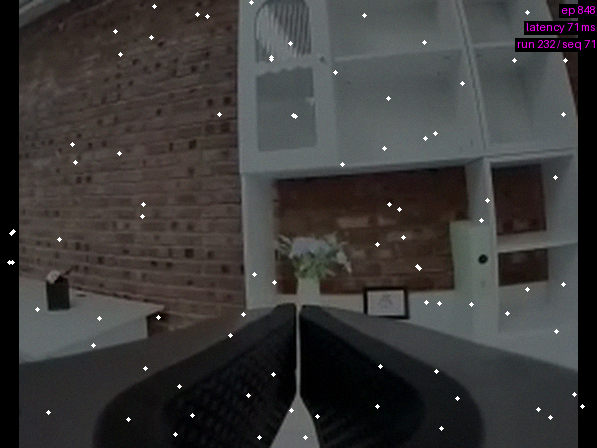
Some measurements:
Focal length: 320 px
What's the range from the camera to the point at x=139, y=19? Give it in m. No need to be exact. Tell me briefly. Somewhere near 1.4m.
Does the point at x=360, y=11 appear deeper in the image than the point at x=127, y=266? No.
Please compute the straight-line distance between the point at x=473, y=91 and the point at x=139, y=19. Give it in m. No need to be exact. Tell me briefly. approx 1.7m
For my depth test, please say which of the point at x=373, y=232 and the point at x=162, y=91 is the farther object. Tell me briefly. Farther: the point at x=162, y=91
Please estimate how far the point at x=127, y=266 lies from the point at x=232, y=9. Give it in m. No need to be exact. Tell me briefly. 1.4m
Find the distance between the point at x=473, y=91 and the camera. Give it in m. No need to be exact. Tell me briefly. About 0.8m.
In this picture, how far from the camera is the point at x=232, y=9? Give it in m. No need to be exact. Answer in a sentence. It's about 1.3m away.
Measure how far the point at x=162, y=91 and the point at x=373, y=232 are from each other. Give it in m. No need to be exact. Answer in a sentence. It's about 1.2m.
